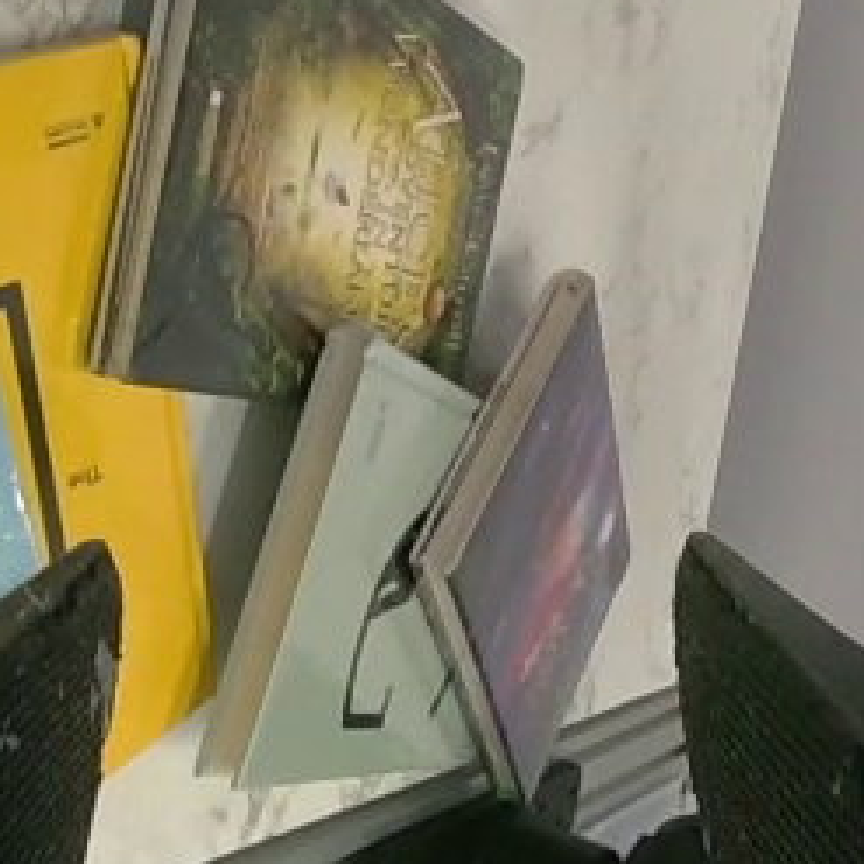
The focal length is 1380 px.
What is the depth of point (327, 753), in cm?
48.0
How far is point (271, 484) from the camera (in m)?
0.48
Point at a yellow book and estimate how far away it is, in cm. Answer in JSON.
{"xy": [29, 131], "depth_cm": 35.2}
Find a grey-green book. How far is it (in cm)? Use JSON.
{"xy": [334, 673], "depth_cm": 47.2}
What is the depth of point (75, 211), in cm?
36.9
